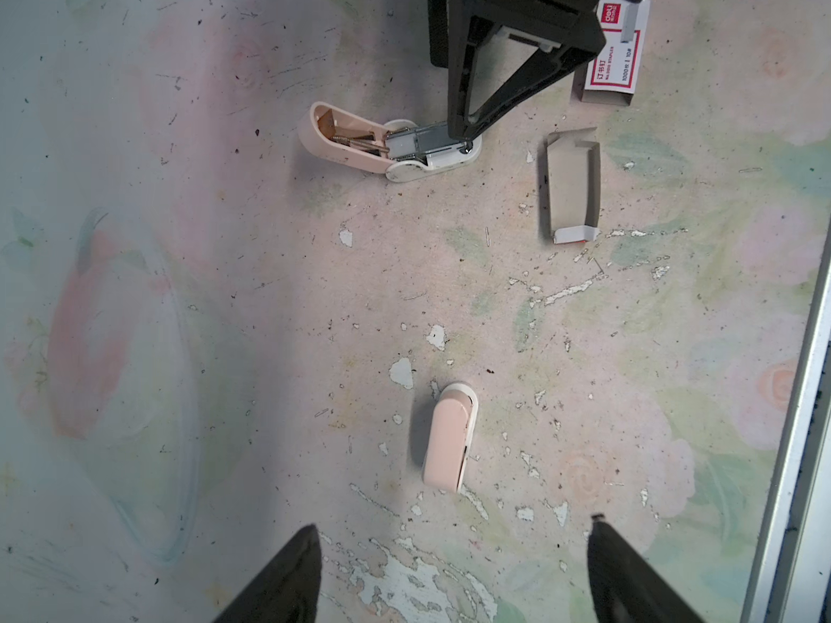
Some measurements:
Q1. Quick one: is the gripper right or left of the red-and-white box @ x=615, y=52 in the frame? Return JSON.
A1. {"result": "left"}

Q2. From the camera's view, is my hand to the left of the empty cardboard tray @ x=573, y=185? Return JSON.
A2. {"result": true}

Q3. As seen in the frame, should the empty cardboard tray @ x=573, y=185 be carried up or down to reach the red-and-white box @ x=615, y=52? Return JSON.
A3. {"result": "up"}

